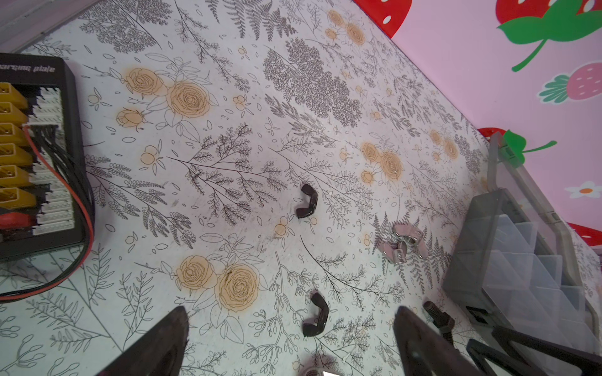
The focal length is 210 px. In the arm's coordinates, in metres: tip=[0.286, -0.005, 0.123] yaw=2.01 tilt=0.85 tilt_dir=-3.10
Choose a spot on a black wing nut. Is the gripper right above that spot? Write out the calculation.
Black wing nut: pixel (323, 314)
Where the gripper would land: (240, 292)
Error right in the image ≈ 0.080 m
Error up in the image ≈ -0.021 m
Image right, in the arm's axes = (cos(yaw), sin(yaw)) = (cos(2.01), sin(2.01)) = (-0.425, 0.905)
Image up, in the arm's axes = (-sin(yaw), cos(yaw)) = (-0.905, -0.425)
Move = error right · image right + error up · image up = 0.080 · (-0.425, 0.905) + (-0.021) · (-0.905, -0.425) = (-0.015, 0.081) m
New position = tip + move = (0.286, -0.005) + (-0.015, 0.081) = (0.271, 0.076) m
Distance to move = √((-0.015)² + 0.081²) = 0.082 m
Lined up (within 0.02 m)? 0.082 ≥ 0.02, so no
